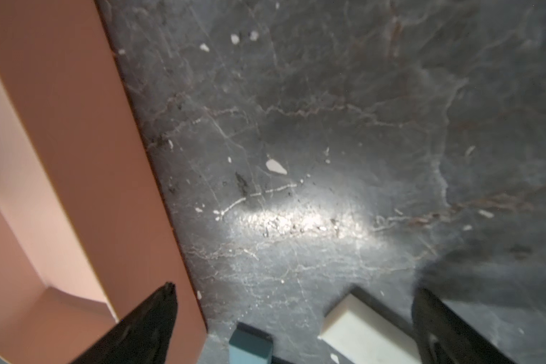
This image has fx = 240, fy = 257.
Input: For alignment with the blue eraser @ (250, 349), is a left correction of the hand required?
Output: Yes
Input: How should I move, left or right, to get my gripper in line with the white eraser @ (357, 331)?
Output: Right
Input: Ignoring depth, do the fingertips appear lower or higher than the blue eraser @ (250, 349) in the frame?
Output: Higher
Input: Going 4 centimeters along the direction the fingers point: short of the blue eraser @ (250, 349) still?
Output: No
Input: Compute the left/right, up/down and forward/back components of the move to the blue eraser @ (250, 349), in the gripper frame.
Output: 2.7 centimeters to the left, 6.4 centimeters down, 1.6 centimeters forward
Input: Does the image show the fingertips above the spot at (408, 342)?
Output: Yes
